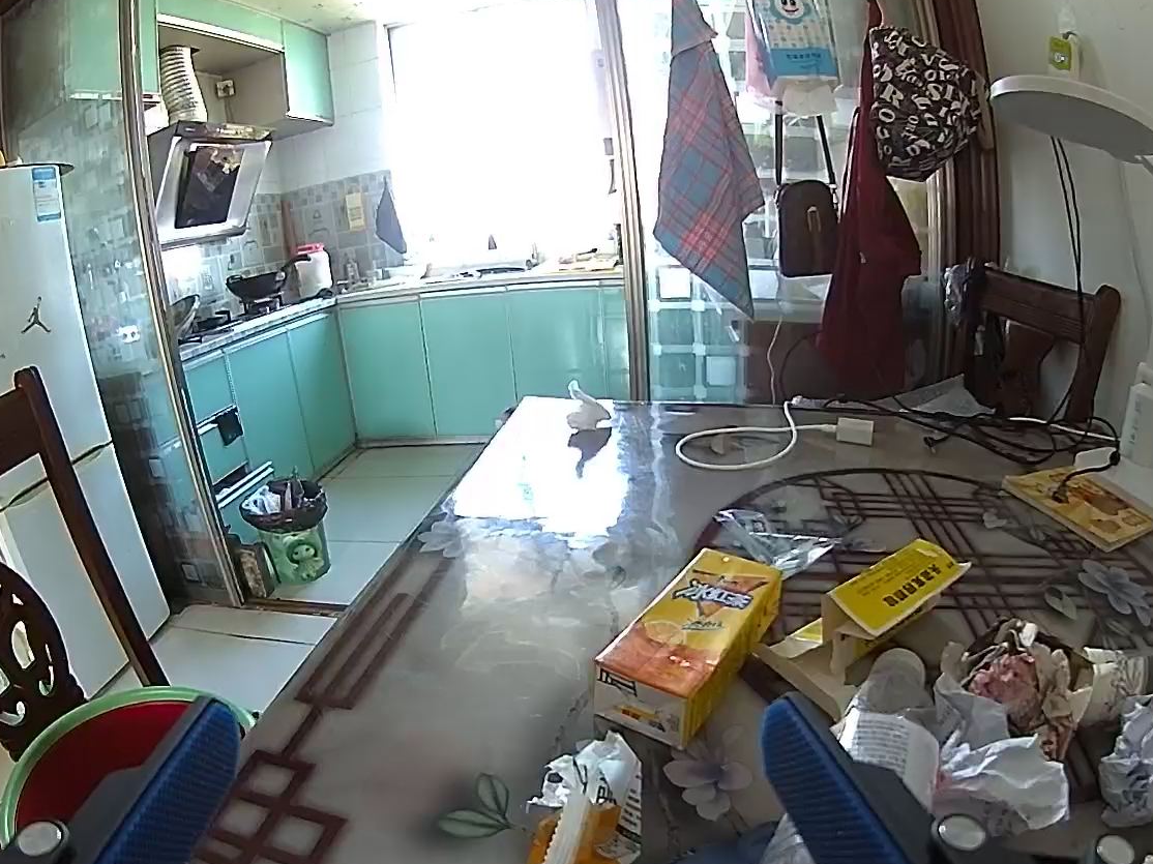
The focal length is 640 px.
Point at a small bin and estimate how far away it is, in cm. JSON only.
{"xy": [289, 511], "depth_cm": 187.3}
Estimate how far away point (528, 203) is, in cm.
286.4
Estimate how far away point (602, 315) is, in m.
2.588
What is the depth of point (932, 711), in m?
0.239
